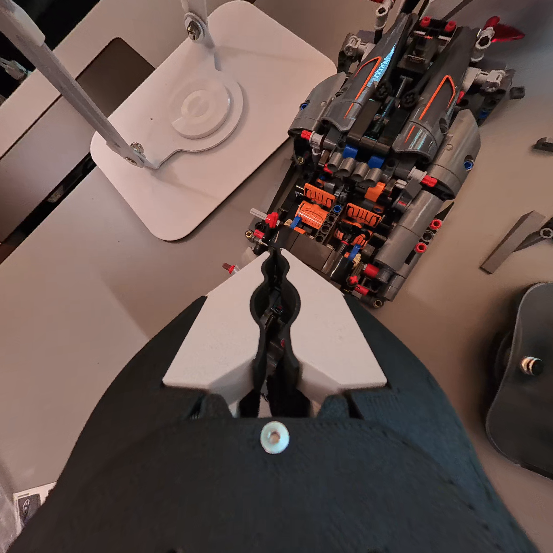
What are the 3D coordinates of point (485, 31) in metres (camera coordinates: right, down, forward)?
(0.124, -0.145, 0.137)

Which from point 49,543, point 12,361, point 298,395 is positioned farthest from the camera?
point 12,361

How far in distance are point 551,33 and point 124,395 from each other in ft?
1.168

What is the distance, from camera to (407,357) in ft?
0.231

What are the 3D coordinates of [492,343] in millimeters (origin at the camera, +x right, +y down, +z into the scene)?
(135, 42, 145)

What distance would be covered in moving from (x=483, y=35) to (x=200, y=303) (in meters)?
0.221

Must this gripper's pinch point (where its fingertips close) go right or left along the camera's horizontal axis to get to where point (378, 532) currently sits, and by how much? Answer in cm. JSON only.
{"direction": "right", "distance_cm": 1.6}

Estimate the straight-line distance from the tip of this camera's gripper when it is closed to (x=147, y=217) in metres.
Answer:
0.148

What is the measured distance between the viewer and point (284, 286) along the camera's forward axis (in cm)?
10.4

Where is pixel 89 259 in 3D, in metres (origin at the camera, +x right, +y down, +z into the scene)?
(-0.186, -0.017, 0.231)

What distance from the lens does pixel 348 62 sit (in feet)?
0.576

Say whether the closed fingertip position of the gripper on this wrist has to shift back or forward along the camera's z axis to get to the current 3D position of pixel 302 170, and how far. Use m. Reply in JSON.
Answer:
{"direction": "forward", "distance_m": 0.030}

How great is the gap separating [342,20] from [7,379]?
0.470 metres

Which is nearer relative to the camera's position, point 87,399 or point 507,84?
point 507,84

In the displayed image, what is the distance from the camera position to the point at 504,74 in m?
0.143

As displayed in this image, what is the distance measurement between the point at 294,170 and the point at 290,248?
0.084 metres

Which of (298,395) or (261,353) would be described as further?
(298,395)

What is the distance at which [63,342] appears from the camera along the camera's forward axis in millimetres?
222

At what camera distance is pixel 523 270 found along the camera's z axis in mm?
161

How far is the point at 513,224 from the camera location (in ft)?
0.546

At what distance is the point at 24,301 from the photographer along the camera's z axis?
238 mm

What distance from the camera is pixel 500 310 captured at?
0.527 feet

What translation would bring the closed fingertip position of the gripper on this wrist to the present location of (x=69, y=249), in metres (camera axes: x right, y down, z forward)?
(-0.211, -0.012, 0.086)

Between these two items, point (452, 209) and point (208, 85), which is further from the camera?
point (208, 85)

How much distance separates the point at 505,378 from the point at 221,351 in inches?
6.64

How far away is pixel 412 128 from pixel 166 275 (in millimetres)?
211

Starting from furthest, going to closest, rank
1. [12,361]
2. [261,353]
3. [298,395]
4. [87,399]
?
[12,361], [87,399], [298,395], [261,353]
